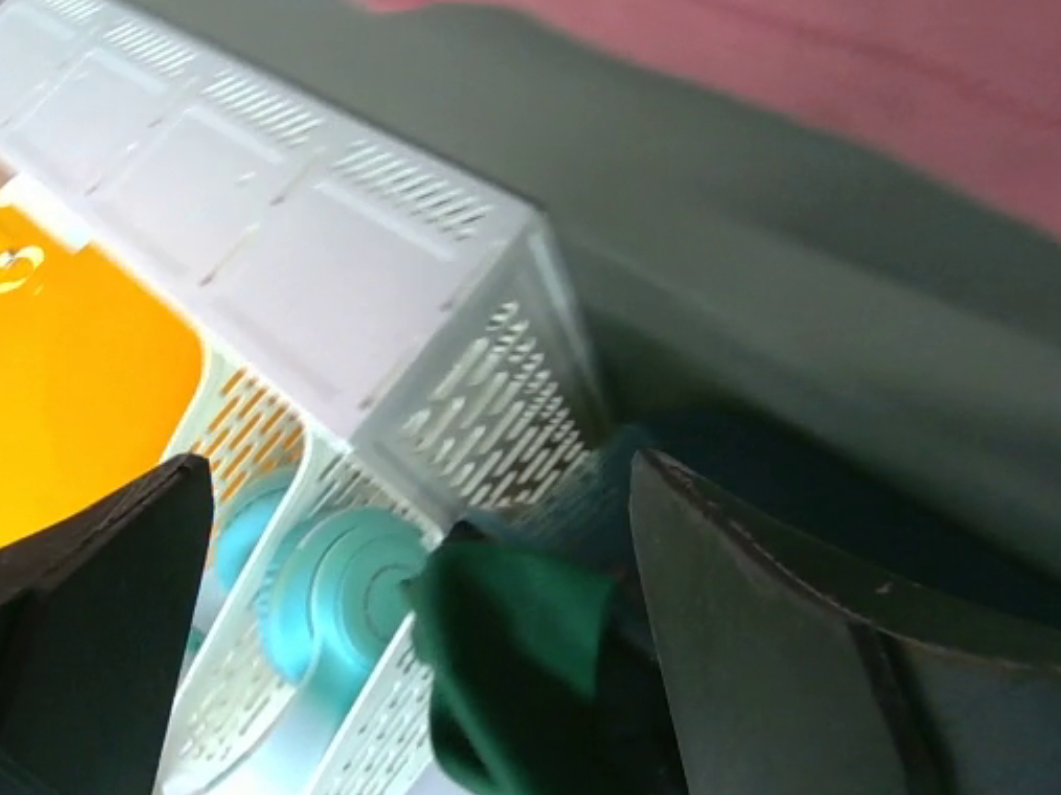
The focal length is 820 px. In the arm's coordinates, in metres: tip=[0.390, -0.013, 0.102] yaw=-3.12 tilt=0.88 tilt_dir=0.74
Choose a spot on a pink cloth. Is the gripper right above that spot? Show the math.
Pink cloth: pixel (884, 1)
Going straight down, the gripper lands at: (704, 150)
Error right in the image ~ 0.006 m
Error up in the image ~ 0.062 m
Image right, in the arm's axes = (cos(yaw), sin(yaw)) = (cos(-3.12), sin(-3.12)) = (-1.000, -0.022)
Image up, in the arm's axes = (-sin(yaw), cos(yaw)) = (0.022, -1.000)
Move = error right * image right + error up * image up = 0.006 * (-1.000, -0.022) + 0.062 * (0.022, -1.000) = (-0.005, -0.062) m
Target = tip + move = (0.390, -0.013) + (-0.005, -0.062) = (0.385, -0.075) m
Distance to move = sqrt((-0.005)**2 + (-0.062)**2) = 0.062 m
Lined up (within 0.02 m)? 0.062 >= 0.02, so no
